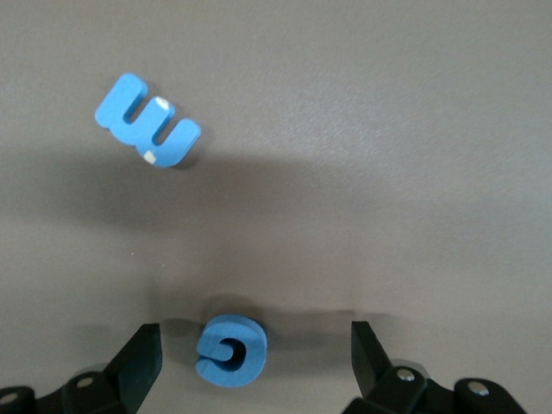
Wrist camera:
[request] Where in the image can you see a curly blue letter?
[reply] (230, 348)
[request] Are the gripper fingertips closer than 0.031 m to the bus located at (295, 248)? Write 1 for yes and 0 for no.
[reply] I don't see any bus in this image.
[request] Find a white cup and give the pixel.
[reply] I can't find the white cup in this picture.
